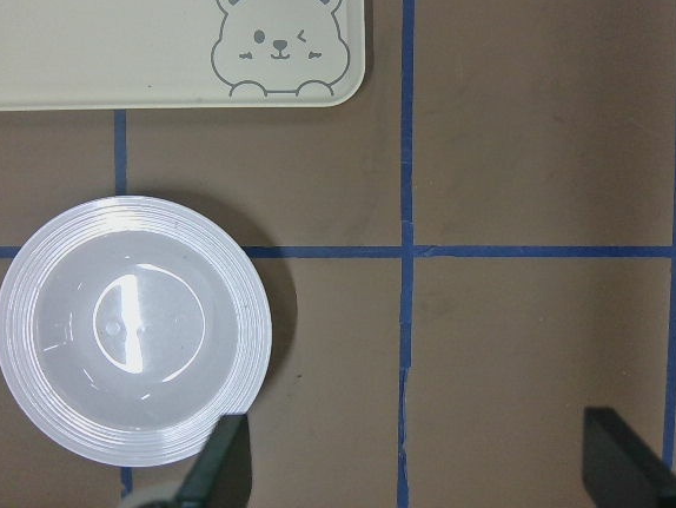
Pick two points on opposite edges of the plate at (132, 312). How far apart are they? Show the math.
True size ≈ 22.2 cm
Opposite edges: (28, 415), (235, 243)
Size in the image = √((235 - 28)² + (415 - 243)²) = 269 px
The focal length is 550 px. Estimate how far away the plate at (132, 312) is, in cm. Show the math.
Distance = focal length × true size / size in the image = 550 × 22.2 / 269 = 45.4 cm
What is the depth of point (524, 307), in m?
0.48
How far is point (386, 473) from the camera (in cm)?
48.8
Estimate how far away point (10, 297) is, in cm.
44.0
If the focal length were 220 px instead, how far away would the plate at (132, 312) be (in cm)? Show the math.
Distance = focal length × true size / size in the image = 220 × 22.2 / 269 = 18.2 cm
